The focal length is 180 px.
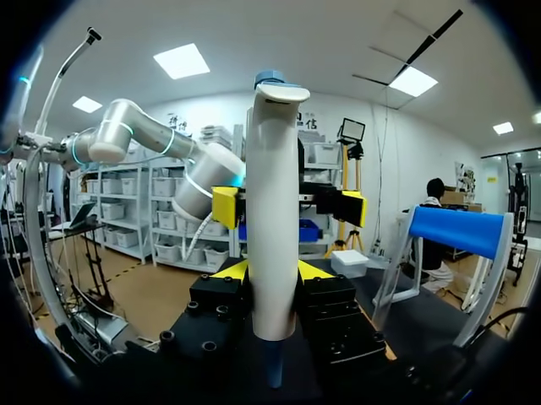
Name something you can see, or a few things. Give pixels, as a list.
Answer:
- white pipette (272,212)

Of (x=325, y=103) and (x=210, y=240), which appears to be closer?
(x=210, y=240)

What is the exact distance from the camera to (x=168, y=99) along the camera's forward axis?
2378 millimetres

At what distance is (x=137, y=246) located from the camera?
7.067ft

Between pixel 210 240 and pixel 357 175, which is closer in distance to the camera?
pixel 357 175

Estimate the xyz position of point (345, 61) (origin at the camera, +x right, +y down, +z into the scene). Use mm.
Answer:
(849, -1619, 1537)

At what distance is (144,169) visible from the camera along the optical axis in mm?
2103

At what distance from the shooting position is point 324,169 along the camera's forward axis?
1.889m

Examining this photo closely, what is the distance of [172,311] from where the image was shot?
44.69 inches

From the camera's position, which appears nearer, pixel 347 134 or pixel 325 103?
pixel 347 134

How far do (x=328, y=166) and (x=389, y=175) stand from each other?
133.6cm

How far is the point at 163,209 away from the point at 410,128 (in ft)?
14.493

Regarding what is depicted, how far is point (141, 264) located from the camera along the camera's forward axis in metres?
1.867

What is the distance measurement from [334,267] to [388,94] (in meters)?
2.826

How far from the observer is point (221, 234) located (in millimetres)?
1925

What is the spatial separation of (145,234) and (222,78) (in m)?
2.578

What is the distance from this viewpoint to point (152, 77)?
1.665m

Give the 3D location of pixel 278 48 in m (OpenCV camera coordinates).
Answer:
(0.050, -1.648, 1.468)
